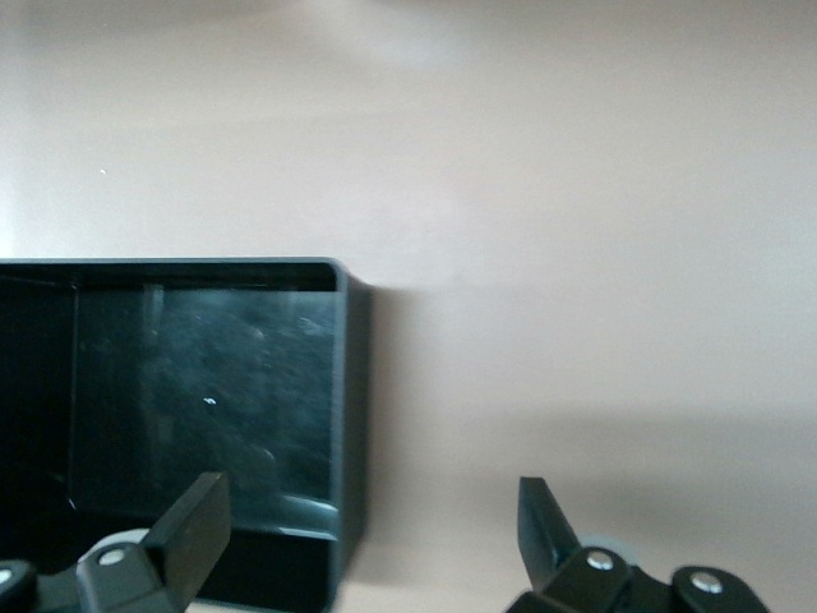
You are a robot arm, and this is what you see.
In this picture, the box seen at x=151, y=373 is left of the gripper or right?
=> left
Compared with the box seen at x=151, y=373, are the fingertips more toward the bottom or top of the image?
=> bottom
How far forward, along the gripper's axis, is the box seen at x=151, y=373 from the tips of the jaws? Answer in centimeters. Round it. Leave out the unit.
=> 29
